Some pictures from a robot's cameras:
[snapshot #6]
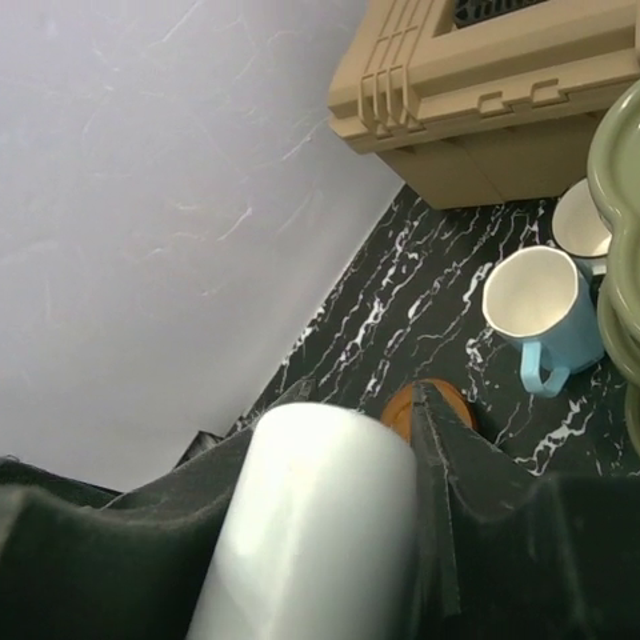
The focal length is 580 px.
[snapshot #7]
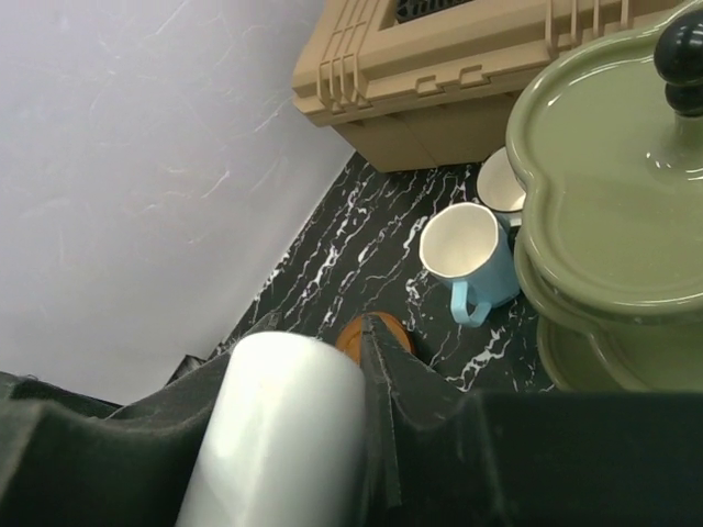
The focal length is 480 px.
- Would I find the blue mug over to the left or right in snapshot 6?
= right
